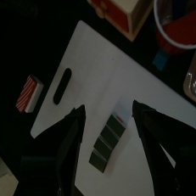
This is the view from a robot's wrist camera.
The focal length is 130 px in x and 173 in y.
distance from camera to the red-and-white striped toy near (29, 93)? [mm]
366 mm.

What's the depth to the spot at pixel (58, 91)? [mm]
372 mm, roughly.

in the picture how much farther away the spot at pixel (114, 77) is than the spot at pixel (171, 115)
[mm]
Looks like 44 mm.

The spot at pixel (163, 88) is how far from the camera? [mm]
It's about 290 mm away.

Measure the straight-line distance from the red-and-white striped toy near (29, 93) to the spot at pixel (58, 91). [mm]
It comes to 80 mm.

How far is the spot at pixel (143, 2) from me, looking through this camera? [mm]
233 mm, roughly.

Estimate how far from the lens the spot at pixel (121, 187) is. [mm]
Approximately 314 mm.

